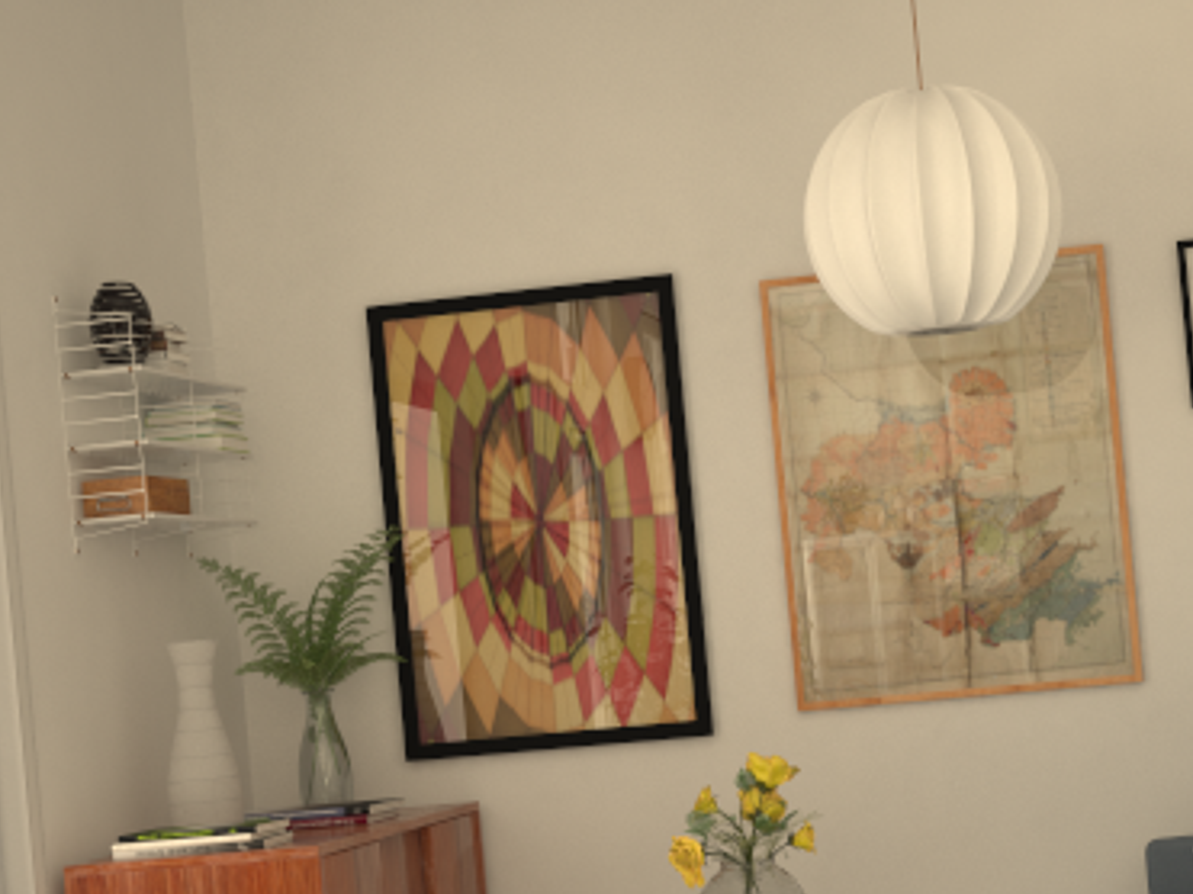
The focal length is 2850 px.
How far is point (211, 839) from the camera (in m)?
5.981
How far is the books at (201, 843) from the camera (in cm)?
598.7
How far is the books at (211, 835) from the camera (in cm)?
598.6
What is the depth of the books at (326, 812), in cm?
659.9
